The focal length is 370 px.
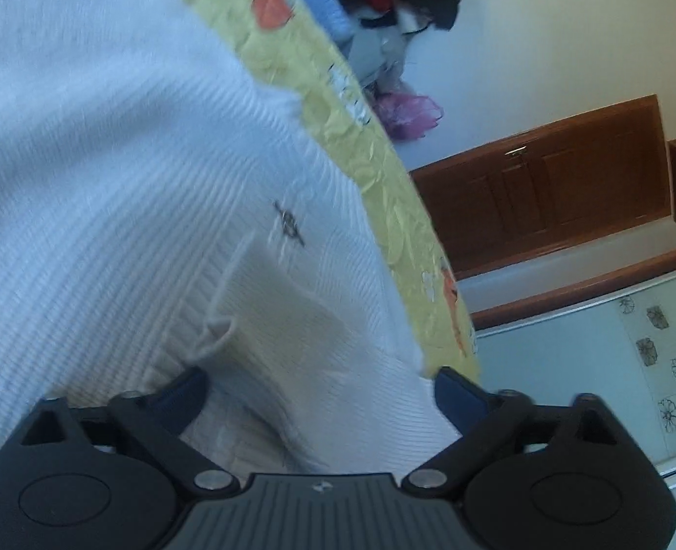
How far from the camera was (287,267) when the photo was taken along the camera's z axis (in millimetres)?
213

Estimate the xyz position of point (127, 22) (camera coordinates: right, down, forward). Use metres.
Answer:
(-0.104, -0.130, 0.130)

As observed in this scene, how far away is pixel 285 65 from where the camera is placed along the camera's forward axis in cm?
29.3

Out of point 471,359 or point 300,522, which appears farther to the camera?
point 471,359

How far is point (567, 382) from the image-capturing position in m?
1.014

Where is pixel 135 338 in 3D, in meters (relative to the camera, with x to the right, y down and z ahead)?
(-0.072, 0.022, 0.115)

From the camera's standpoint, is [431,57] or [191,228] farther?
[431,57]

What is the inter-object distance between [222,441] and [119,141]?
0.429 feet

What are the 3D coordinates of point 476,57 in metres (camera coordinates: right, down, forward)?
(0.796, -1.229, 1.699)

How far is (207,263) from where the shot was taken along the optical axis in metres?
0.157

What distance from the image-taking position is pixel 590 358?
1.021 metres

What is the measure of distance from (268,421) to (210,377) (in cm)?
3.9

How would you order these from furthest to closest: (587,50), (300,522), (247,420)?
(587,50) > (247,420) > (300,522)

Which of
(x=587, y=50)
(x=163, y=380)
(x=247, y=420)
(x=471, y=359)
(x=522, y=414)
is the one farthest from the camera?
(x=587, y=50)

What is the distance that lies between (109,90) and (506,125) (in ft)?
7.397

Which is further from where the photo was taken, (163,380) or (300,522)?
(163,380)

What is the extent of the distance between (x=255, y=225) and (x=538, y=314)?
139.8 cm

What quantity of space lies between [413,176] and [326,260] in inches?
81.45

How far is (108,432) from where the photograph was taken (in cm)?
7.5

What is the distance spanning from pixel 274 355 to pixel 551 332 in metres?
1.343

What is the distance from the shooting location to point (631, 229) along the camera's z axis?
197.4cm

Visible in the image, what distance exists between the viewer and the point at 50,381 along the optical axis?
0.081 meters

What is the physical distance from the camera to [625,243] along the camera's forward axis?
1.971 m
